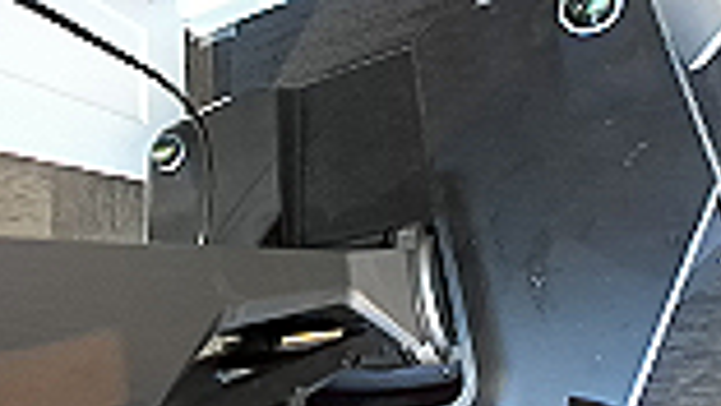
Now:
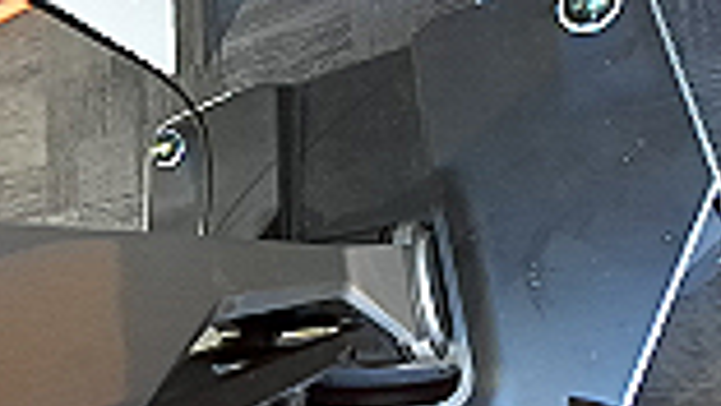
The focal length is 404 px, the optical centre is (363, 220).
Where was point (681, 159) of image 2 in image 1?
[685, 163]
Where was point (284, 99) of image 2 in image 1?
[284, 103]
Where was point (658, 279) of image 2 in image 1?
[663, 280]
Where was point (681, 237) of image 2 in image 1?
[686, 238]
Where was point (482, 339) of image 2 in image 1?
[487, 345]
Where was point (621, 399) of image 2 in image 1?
[626, 401]
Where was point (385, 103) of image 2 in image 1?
[386, 106]
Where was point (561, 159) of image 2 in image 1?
[563, 161]
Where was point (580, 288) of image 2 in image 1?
[583, 291]
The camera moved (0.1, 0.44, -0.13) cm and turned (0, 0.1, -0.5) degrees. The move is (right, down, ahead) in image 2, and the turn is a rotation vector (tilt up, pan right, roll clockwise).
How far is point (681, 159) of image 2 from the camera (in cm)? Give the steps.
Same point in image 1: (685, 163)
Lens distortion: small
With the camera's turn undone = (685, 163) rotated by (0, -0.1, 0.5) degrees = (684, 166)
Disparity in y = 166 - 159 = 7 px, too small to triangulate
Depth by eye ≈ 35.0 cm
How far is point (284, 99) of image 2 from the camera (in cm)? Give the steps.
Same point in image 1: (284, 103)
Lens distortion: small
With the camera's turn undone = (284, 103) rotated by (0, -0.1, 0.5) degrees = (284, 102)
Disparity in y = 102 - 99 = 3 px, too small to triangulate
Depth by eye ≈ 55.8 cm
